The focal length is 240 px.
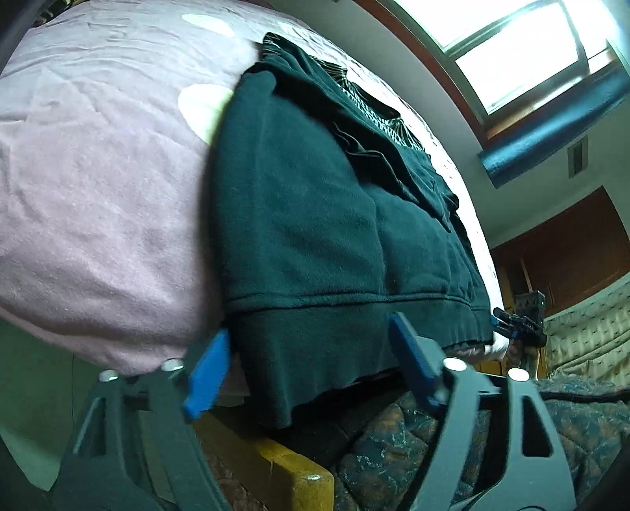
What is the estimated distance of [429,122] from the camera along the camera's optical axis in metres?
1.017

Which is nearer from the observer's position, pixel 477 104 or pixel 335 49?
pixel 335 49

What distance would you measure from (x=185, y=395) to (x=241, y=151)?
14.3 centimetres

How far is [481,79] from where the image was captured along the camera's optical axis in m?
0.883

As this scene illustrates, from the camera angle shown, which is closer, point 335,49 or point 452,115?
point 335,49

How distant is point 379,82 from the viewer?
0.684m

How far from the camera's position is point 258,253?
0.124 m

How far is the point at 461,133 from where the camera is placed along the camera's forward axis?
105.9 centimetres

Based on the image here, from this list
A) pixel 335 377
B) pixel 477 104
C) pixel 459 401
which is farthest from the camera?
pixel 477 104

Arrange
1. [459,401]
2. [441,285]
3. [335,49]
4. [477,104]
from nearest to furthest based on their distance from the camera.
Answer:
[459,401] < [441,285] < [335,49] < [477,104]

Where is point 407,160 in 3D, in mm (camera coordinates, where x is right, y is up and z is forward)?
(174, 177, 409)

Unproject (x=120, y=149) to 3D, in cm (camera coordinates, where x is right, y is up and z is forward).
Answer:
(-11.1, 6.1, 9.5)

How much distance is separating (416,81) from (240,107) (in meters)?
1.078

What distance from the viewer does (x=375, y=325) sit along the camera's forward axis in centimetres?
16.1

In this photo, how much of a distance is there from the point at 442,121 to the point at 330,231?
127.2 cm

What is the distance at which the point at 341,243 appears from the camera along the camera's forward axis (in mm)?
168

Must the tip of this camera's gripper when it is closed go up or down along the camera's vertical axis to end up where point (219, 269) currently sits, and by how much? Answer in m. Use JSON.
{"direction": "up", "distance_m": 0.028}

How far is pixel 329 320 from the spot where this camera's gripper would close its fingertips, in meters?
0.011

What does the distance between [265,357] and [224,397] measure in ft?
0.137

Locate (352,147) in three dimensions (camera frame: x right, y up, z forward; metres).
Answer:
(0.043, 0.123, 0.257)

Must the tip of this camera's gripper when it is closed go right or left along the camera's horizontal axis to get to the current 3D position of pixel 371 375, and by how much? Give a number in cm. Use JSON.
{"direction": "right", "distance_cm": 4.3}

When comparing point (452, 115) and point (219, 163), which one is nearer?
point (219, 163)

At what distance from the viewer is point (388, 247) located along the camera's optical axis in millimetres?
204

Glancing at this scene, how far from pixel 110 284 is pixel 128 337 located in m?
0.024

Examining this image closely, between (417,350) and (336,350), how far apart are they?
0.062m

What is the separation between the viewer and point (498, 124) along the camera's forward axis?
1004 millimetres

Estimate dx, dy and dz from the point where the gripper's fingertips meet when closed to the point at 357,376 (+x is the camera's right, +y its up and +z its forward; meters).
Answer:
(0.029, -0.046, 0.016)
